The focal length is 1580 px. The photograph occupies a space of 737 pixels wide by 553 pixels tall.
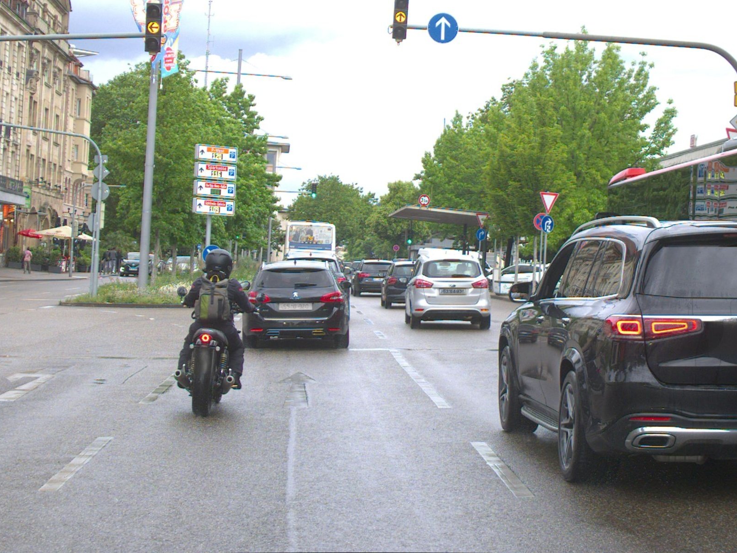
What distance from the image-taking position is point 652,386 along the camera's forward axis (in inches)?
370

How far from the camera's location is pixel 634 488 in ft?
33.2

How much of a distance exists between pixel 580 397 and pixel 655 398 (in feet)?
3.58

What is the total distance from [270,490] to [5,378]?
31.0ft

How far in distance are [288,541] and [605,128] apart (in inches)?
2828

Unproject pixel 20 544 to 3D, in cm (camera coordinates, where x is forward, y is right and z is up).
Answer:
(826, -183, -140)

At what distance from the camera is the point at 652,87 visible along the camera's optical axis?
7579 cm

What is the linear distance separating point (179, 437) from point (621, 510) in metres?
4.76

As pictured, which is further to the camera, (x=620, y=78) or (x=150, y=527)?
(x=620, y=78)

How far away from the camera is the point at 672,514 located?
9.56 meters

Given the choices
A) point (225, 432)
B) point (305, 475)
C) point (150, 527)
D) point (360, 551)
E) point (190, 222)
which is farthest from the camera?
point (190, 222)

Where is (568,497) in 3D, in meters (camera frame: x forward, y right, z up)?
(10.09, 1.27, -1.40)

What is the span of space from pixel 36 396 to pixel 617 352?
28.6 ft

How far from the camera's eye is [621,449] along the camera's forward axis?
9.51 m

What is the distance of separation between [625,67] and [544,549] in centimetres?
6844

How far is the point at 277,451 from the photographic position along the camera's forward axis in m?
12.3

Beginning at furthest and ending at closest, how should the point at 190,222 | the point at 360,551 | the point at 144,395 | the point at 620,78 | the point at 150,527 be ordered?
the point at 620,78
the point at 190,222
the point at 144,395
the point at 150,527
the point at 360,551

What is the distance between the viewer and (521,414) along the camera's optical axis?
13.6m

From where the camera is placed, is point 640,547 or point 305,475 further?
point 305,475

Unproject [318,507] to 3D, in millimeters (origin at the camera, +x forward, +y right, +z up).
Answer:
(9551, -306, -1386)

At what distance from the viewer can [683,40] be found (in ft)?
98.2

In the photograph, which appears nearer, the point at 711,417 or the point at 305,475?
the point at 711,417

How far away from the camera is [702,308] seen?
941 cm
